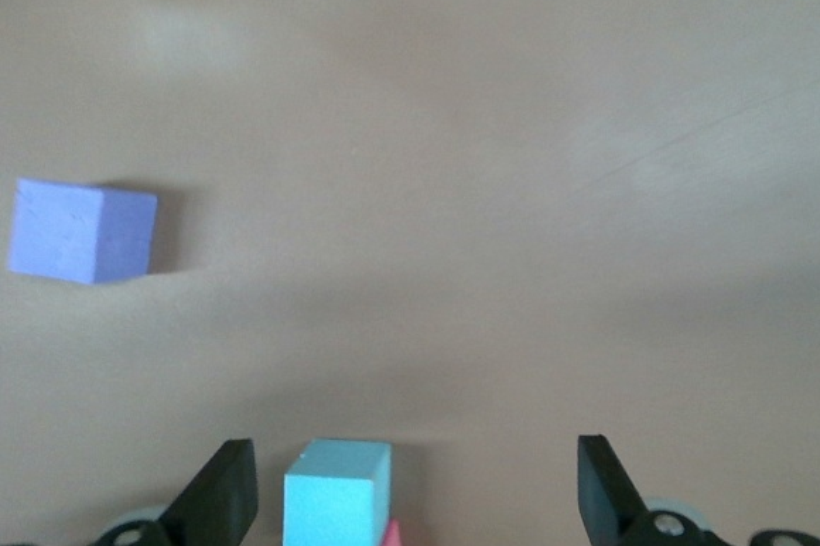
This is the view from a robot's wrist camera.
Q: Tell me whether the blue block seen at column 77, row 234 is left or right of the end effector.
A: left
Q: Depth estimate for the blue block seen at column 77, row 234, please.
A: 35.3 centimeters
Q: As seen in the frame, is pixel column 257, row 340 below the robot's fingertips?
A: no
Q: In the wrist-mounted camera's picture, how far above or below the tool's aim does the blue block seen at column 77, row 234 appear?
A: 4.4 centimeters up
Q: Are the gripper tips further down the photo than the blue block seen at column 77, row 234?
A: yes
